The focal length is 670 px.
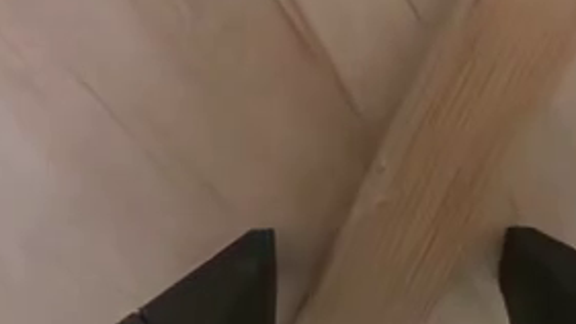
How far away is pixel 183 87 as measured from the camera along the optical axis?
10.0 cm

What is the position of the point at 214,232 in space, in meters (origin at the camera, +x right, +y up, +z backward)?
(-0.011, -0.011, -0.105)

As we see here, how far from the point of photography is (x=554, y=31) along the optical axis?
94mm

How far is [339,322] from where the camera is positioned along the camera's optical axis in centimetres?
10.6

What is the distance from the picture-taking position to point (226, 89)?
0.100 m

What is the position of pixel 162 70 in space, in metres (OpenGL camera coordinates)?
(-0.018, 0.014, -0.100)

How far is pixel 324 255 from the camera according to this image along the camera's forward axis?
0.105 meters

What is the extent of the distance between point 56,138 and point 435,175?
5.8cm

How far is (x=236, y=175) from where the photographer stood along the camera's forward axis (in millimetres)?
103

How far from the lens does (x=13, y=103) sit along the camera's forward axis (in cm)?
10.4

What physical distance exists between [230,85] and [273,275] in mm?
29

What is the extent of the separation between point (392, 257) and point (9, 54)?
0.066 metres

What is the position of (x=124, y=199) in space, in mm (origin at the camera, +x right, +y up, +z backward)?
(-25, -6, -105)

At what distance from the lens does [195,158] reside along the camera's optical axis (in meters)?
0.102

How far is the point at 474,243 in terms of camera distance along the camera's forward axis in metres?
0.102

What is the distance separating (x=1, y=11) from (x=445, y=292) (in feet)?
0.263

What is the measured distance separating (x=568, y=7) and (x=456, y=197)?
33 millimetres

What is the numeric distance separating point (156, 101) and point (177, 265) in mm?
26
